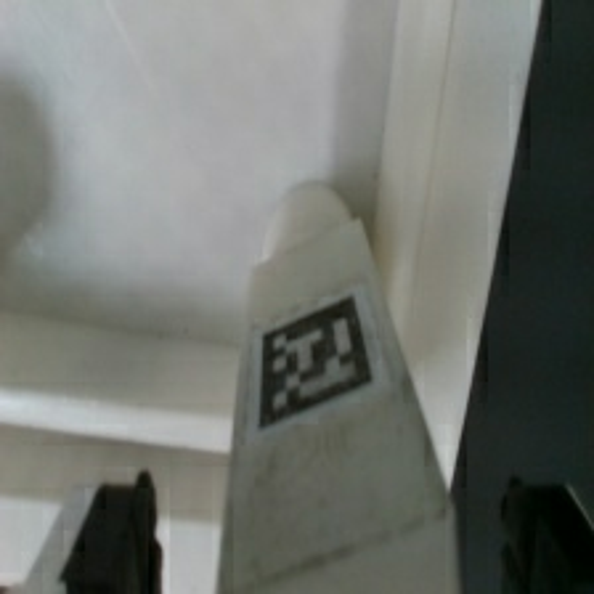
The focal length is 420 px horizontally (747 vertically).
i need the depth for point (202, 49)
about 12.3 centimeters
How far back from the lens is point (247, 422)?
about 7.4 centimeters
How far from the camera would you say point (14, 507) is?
about 12.3 centimeters
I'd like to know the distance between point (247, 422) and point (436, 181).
about 6.2 centimeters
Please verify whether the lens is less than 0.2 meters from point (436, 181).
yes
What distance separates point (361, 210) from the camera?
about 13.5 centimeters
